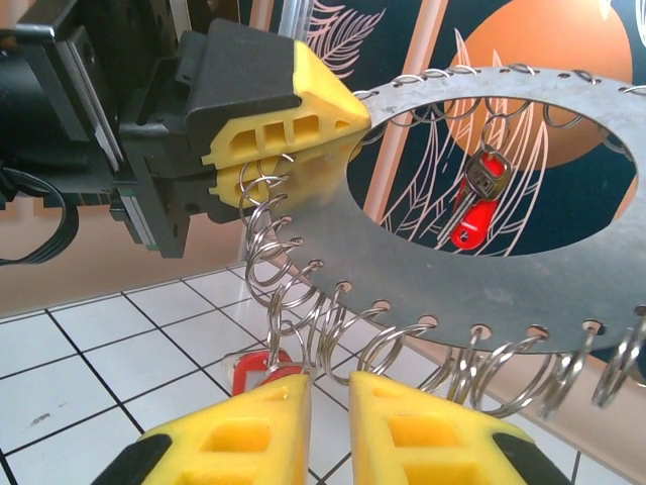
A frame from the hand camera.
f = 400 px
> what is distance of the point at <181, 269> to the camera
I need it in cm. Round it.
71cm
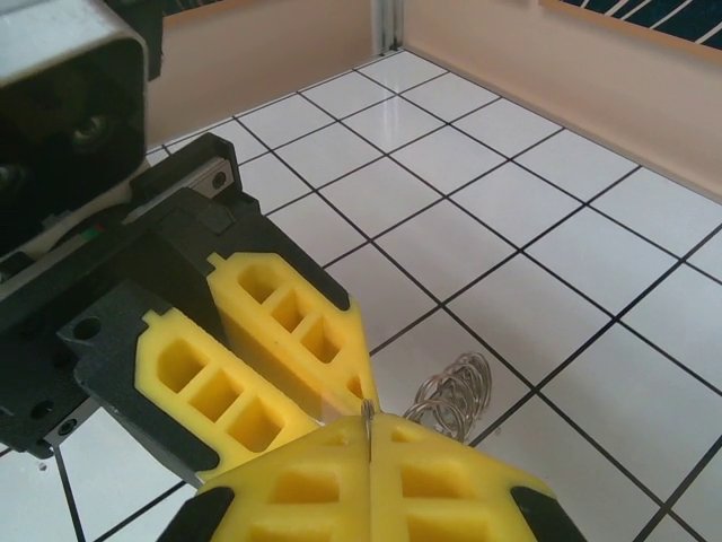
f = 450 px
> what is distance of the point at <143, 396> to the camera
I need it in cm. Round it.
10cm
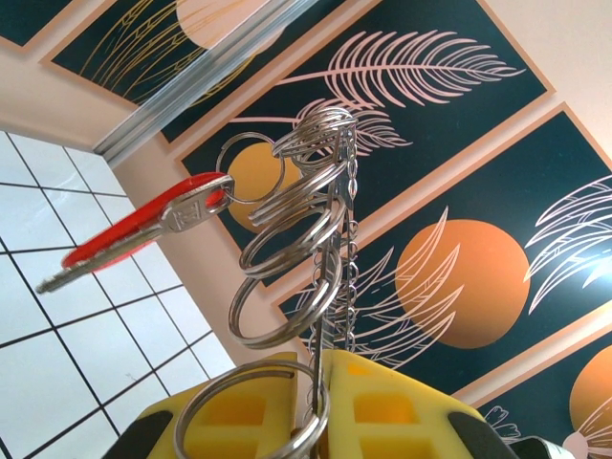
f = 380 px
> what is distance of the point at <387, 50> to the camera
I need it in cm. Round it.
69cm
